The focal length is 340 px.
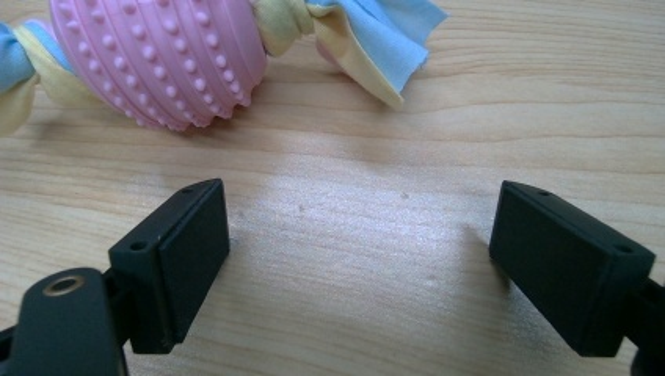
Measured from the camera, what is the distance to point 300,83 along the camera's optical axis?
0.130 metres

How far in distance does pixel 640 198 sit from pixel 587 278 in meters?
0.074

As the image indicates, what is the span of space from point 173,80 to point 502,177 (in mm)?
104

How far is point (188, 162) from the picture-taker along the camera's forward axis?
114mm

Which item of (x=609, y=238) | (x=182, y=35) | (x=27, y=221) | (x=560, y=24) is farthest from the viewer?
(x=560, y=24)

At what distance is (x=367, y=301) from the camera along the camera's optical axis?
96 mm

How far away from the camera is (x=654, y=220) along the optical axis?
0.348 feet

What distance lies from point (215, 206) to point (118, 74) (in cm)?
4.2

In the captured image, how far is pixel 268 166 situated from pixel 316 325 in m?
0.052

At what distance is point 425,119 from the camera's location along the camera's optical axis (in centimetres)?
12.3

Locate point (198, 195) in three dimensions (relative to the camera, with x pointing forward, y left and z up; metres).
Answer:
(0.079, 0.031, -0.002)

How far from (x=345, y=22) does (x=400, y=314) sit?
0.278 ft

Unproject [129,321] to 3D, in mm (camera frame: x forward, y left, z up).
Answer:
(62, 37, -25)

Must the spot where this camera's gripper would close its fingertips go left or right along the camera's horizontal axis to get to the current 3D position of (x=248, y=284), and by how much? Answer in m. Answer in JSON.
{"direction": "left", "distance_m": 0.033}

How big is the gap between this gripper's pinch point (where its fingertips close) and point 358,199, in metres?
0.004

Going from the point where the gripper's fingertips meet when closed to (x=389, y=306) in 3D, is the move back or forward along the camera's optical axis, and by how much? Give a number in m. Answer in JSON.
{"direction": "back", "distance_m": 0.017}

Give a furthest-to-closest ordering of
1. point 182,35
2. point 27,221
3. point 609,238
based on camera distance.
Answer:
point 27,221
point 182,35
point 609,238

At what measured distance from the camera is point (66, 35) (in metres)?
0.082

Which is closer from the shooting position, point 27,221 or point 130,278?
point 130,278

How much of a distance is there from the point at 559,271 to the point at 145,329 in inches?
3.19

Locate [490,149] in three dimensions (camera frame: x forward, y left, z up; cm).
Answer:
(11.8, -5.5, 1.3)

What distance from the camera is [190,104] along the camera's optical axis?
0.313ft

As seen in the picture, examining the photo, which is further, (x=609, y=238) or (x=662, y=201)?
(x=662, y=201)

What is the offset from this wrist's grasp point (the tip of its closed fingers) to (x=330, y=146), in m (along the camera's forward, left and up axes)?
(0.005, 0.009, 0.021)

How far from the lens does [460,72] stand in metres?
0.133

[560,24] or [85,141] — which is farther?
[560,24]

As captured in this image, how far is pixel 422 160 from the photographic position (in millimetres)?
115
